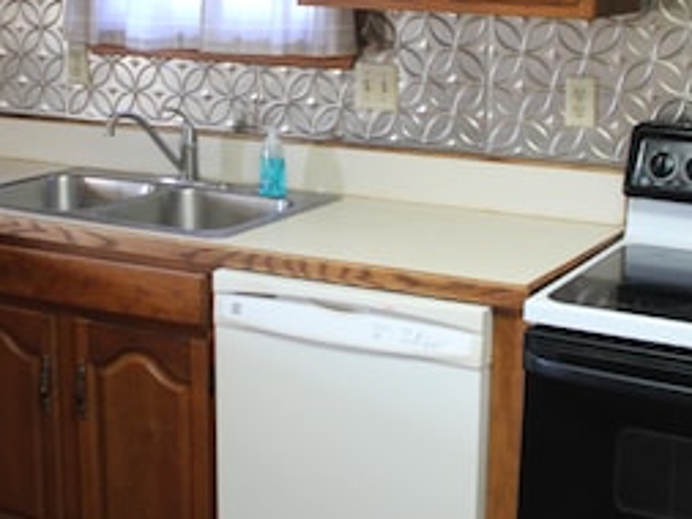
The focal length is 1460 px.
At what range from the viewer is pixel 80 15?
12.0 feet

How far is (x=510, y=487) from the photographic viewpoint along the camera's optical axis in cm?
267

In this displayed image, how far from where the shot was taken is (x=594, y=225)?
3.10 m

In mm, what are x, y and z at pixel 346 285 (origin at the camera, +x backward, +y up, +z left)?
(-2733, -48, 0)

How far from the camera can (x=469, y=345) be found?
2.60 m

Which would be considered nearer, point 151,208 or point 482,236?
point 482,236

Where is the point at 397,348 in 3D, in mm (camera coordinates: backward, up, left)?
(-2668, -160, -94)

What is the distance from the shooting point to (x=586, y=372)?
2503 mm

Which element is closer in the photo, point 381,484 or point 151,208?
point 381,484

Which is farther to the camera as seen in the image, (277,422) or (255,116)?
(255,116)

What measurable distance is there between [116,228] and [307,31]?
68cm

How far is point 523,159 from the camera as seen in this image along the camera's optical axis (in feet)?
10.5

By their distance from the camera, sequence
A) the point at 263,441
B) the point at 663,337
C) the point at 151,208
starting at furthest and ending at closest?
the point at 151,208, the point at 263,441, the point at 663,337

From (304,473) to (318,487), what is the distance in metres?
0.04

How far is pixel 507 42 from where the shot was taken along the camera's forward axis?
3.18 metres

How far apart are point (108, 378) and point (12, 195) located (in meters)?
0.67

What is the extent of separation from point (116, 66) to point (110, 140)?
0.63ft

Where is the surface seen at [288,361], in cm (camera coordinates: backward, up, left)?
(-281, -20, 11)

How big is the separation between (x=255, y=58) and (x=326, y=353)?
3.11ft

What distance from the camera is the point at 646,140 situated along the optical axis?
2.97 meters

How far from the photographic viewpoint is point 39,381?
319 centimetres

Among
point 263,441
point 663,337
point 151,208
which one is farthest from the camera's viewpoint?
point 151,208

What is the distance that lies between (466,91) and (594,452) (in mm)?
1017
